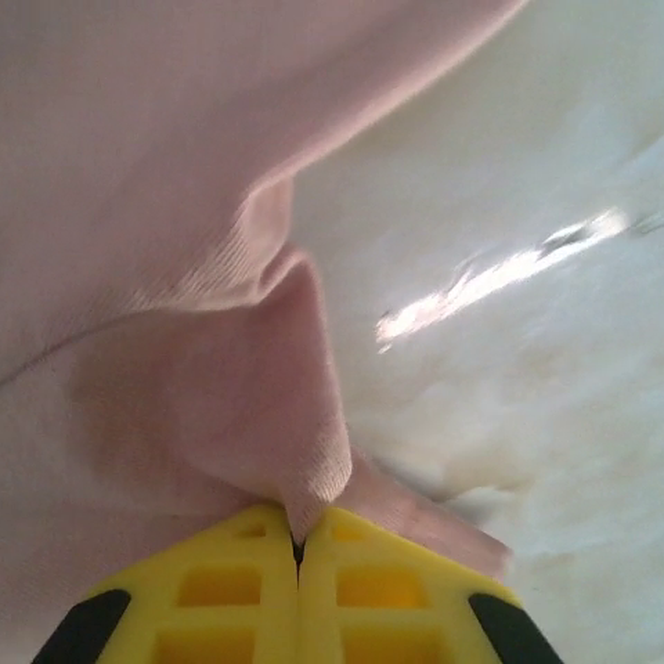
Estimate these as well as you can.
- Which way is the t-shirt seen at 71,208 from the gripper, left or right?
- left
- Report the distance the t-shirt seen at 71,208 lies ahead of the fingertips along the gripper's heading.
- around 2.0 cm
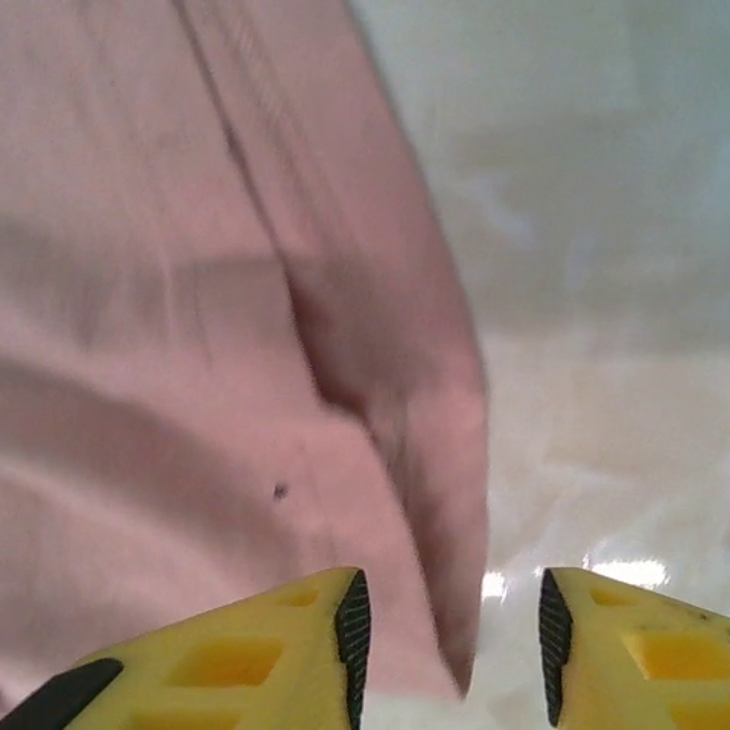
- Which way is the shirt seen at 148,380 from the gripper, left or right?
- left
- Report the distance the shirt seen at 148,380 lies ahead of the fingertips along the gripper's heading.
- around 5.6 cm
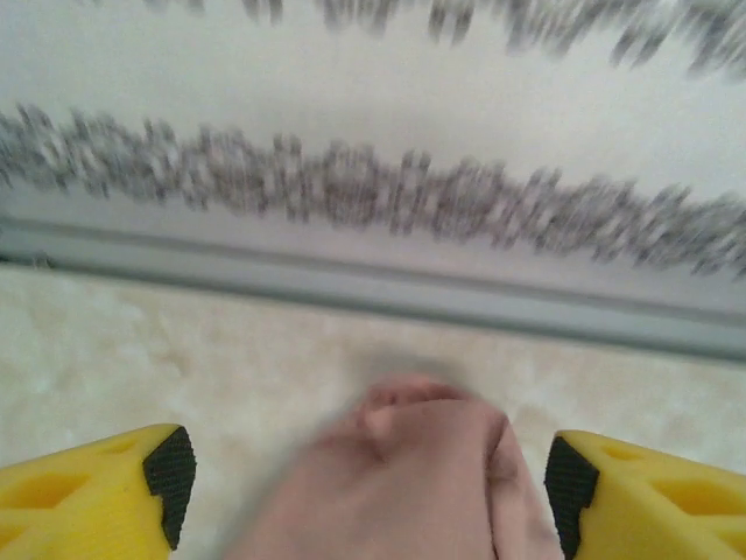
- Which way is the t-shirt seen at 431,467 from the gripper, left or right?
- right
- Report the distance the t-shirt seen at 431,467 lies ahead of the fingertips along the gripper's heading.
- around 10.2 cm
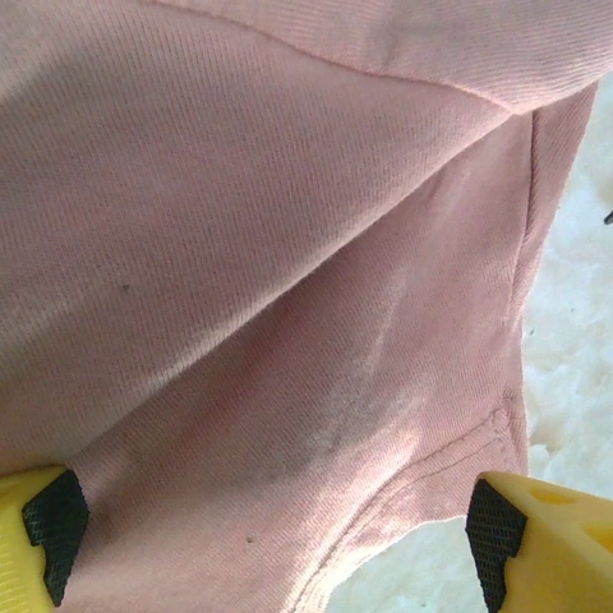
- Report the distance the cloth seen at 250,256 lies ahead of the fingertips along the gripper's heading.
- around 1.5 cm
